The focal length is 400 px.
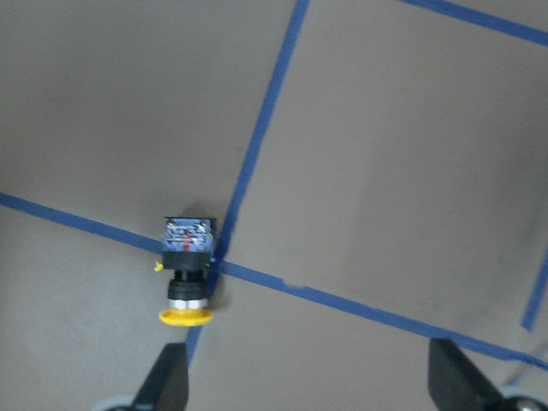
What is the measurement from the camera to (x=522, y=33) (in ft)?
0.974

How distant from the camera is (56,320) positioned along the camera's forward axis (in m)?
0.314

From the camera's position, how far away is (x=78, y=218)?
31.0 centimetres

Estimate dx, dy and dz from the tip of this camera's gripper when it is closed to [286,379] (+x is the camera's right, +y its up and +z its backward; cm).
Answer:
(-0.3, -7.8, -15.1)

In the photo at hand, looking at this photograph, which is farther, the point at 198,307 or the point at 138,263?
the point at 138,263

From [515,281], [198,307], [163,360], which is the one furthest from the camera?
[515,281]

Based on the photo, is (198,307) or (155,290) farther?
(155,290)

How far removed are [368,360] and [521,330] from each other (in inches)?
4.72

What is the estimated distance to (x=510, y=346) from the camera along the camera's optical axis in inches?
12.07

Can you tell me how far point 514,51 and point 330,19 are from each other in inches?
5.51

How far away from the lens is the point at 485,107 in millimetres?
300

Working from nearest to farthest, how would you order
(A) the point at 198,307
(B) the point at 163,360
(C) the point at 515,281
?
(B) the point at 163,360
(A) the point at 198,307
(C) the point at 515,281

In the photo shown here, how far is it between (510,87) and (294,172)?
0.175 m

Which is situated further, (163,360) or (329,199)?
(329,199)

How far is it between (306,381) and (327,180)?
0.519 feet

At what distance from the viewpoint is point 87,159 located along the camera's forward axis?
30.9 centimetres

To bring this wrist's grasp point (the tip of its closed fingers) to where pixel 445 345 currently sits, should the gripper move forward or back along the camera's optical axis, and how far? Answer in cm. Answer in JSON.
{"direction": "back", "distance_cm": 2.4}

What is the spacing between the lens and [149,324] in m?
0.313

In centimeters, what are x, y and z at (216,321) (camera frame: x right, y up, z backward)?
(-4.6, -9.0, -31.2)

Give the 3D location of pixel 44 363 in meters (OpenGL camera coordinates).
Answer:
(-0.184, -0.125, -0.316)

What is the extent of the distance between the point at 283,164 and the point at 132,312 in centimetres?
16.6

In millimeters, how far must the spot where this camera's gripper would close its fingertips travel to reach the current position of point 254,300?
153

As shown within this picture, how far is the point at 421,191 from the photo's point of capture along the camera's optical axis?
30.3 centimetres

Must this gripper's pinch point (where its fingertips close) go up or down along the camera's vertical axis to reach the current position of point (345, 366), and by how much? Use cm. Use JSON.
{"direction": "down", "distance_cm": 6.6}

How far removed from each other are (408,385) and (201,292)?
176 mm

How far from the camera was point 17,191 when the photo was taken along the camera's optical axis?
1.020 ft

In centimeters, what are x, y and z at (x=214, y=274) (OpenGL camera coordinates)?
(-4.7, -5.3, -31.0)
